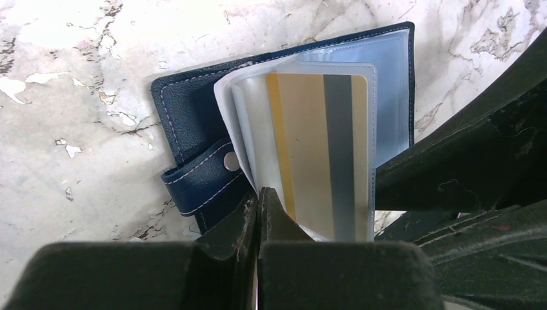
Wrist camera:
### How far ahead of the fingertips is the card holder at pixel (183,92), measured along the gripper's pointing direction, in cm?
2cm.

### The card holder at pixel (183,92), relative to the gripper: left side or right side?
Left.

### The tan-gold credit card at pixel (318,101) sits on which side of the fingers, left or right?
Right.

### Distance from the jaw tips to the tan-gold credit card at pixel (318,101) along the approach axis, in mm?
10mm.

